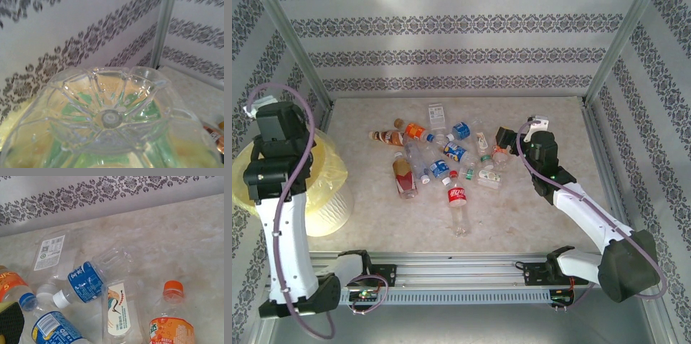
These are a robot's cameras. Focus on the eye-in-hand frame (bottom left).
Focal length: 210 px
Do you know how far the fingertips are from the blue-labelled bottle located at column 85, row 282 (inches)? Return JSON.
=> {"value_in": 11.1}
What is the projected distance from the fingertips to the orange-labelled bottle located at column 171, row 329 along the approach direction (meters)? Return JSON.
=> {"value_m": 0.115}
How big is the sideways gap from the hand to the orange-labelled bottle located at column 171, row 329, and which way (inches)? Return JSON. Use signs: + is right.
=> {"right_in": 2.3}
